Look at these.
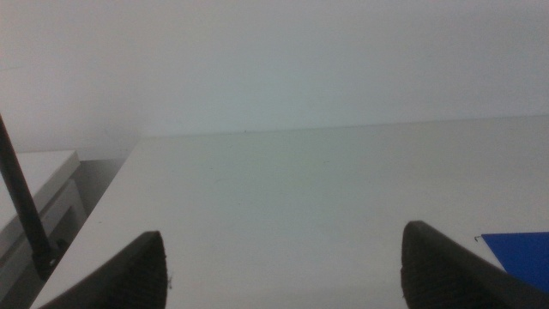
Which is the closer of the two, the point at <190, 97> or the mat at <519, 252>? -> the mat at <519, 252>
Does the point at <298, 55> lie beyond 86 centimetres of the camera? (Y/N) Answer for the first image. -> N
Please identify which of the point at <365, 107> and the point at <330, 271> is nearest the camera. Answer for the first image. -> the point at <330, 271>
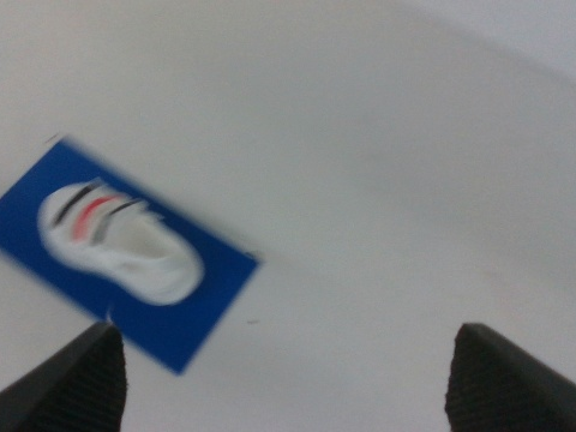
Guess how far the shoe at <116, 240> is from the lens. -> 35.0 centimetres
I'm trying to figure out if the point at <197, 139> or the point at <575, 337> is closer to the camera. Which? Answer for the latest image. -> the point at <575, 337>
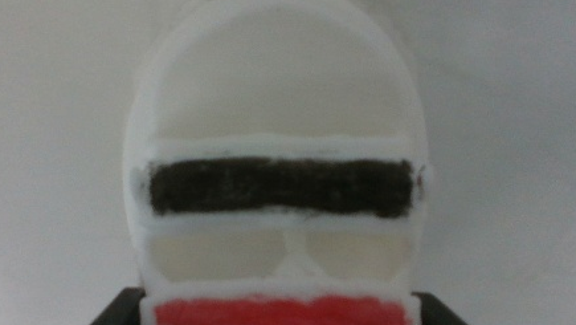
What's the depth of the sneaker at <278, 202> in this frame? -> 9.1 centimetres
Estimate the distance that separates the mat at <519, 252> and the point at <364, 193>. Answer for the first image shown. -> 16.1 centimetres
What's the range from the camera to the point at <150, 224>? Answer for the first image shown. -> 42.2 centimetres
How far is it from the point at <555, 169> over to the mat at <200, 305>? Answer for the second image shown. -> 30.1 centimetres
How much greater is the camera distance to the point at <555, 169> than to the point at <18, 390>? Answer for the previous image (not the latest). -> 36.9 centimetres
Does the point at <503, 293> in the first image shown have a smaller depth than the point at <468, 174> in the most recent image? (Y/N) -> Y
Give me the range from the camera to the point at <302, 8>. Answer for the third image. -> 9.9 centimetres
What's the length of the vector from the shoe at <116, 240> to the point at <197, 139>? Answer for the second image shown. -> 13.1 centimetres
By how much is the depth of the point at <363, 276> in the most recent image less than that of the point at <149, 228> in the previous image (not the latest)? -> 26.2 centimetres
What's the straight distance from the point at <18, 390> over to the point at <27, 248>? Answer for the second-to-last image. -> 34.4 centimetres
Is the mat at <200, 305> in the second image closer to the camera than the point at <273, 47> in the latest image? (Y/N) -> N
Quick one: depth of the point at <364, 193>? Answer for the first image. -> 45.2 centimetres
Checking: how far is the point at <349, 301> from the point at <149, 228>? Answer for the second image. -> 15.0 centimetres
